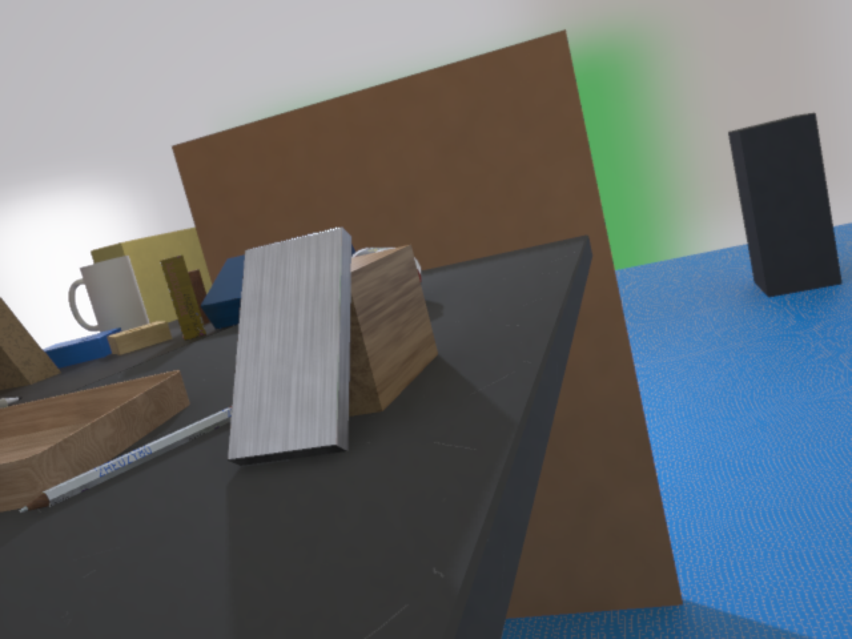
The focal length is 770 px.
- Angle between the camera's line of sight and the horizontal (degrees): 9
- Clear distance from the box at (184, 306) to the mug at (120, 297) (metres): 0.14
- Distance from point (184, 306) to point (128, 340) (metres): 0.09
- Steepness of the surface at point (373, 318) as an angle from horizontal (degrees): 90
